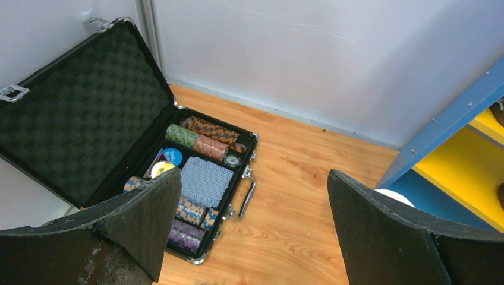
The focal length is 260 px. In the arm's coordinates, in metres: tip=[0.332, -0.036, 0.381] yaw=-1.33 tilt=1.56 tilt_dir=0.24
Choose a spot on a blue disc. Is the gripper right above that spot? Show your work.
Blue disc: pixel (172, 154)
Going straight down, the gripper lands: below the image
Offset right in the image: about -0.128 m
Offset up in the image: about 0.247 m
Image right, in the arm's axes = (cos(yaw), sin(yaw)) = (cos(-1.33), sin(-1.33)) = (0.238, -0.971)
Image up, in the arm's axes = (-sin(yaw), cos(yaw)) = (0.971, 0.238)
Move = offset right * image right + offset up * image up = -0.128 * (0.238, -0.971) + 0.247 * (0.971, 0.238) = (0.209, 0.183) m
New position = tip + move = (0.332, -0.036) + (0.209, 0.183) = (0.541, 0.147) m
Distance to move = sqrt(0.209^2 + 0.183^2) = 0.278 m
Lined up (within 0.02 m)? 0.278 >= 0.02, so no
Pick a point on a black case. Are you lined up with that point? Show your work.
Black case: pixel (88, 113)
Going straight down, the gripper lands: below the image
Offset right in the image: about -0.251 m
Offset up in the image: about 0.225 m
Image right, in the arm's axes = (cos(yaw), sin(yaw)) = (cos(-1.33), sin(-1.33)) = (0.238, -0.971)
Image up, in the arm's axes = (-sin(yaw), cos(yaw)) = (0.971, 0.238)
Move = offset right * image right + offset up * image up = -0.251 * (0.238, -0.971) + 0.225 * (0.971, 0.238) = (0.159, 0.297) m
New position = tip + move = (0.332, -0.036) + (0.159, 0.297) = (0.491, 0.261) m
Distance to move = sqrt(0.159^2 + 0.297^2) = 0.337 m
Lined up (within 0.02 m)? 0.337 >= 0.02, so no
